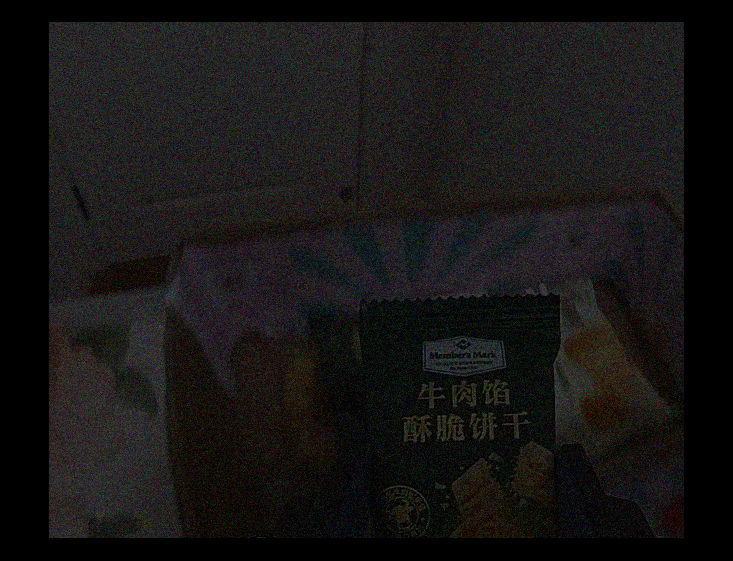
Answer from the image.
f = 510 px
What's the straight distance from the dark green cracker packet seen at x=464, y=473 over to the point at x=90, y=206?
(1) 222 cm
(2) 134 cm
(2) 134 cm
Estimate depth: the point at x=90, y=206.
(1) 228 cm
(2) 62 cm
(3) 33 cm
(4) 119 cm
(4) 119 cm
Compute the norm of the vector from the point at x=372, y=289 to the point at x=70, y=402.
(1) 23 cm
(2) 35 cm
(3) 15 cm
(1) 23 cm
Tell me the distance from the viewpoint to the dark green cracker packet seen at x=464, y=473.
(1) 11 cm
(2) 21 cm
(1) 11 cm
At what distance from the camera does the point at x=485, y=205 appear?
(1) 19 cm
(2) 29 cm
(2) 29 cm
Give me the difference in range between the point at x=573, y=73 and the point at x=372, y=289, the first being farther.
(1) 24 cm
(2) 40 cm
(1) 24 cm
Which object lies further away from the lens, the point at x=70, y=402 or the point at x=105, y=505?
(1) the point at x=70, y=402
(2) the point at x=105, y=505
(1) the point at x=70, y=402
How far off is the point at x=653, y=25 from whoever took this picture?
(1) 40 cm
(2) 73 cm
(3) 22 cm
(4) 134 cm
(1) 40 cm
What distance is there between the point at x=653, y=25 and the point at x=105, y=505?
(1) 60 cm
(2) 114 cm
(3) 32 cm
(1) 60 cm
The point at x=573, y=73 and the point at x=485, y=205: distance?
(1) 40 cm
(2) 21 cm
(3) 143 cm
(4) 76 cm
(1) 40 cm
